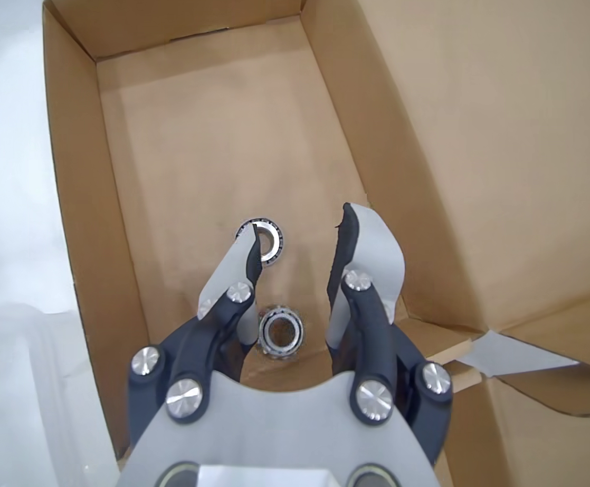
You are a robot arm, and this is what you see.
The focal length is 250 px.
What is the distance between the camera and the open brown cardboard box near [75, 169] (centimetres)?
15.1 cm
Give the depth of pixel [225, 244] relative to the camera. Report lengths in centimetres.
19.7 cm
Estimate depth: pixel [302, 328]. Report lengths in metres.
0.185 m
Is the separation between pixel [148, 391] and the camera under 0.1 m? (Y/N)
Y
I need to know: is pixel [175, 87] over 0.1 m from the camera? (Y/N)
Y
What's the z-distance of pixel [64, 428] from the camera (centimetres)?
18.0 cm
